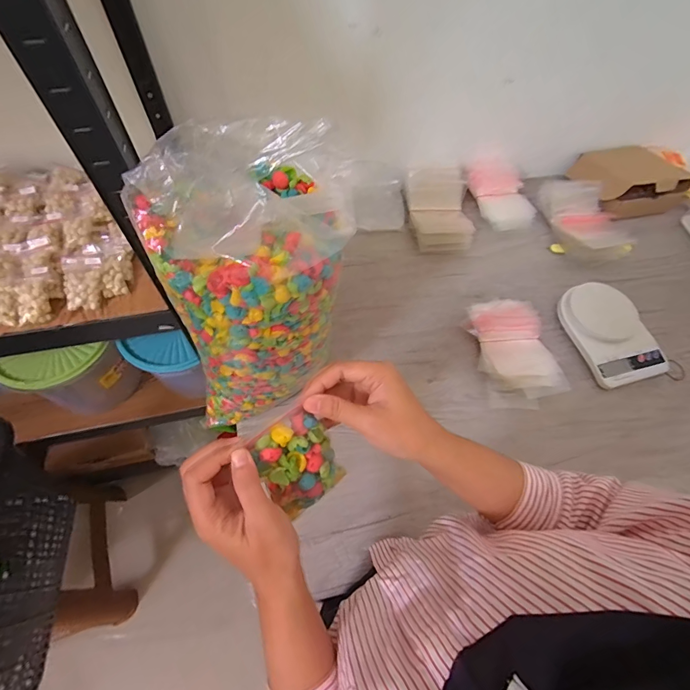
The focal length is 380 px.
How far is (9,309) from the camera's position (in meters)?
0.503

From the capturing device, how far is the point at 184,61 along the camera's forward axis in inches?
21.44

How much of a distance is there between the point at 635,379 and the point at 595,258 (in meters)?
0.247

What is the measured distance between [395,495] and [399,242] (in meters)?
0.451

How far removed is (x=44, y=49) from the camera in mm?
259

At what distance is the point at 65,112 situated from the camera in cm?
29.3

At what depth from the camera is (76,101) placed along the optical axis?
289 mm

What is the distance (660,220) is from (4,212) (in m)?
1.187

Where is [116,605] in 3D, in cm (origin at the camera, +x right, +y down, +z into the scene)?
(-59.9, 68.2, 99.2)

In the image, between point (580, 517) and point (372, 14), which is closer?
point (580, 517)

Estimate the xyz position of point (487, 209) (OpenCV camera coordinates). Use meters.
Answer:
(0.290, -0.274, 0.769)

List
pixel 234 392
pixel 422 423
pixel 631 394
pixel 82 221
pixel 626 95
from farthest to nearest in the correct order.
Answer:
pixel 626 95, pixel 631 394, pixel 82 221, pixel 234 392, pixel 422 423

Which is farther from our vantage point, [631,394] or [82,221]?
[631,394]

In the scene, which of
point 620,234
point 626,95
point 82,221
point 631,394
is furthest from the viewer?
point 626,95

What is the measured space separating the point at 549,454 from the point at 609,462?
0.093 m

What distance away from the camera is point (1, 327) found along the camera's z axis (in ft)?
1.638

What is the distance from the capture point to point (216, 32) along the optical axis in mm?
534

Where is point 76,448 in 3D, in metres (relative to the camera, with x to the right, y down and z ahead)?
(-0.722, 0.279, 1.018)

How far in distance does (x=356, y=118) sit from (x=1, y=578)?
862 mm

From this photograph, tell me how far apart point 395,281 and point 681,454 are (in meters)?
0.512

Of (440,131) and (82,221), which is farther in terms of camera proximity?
(440,131)

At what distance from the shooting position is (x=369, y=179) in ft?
2.456

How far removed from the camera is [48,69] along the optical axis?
0.269 m
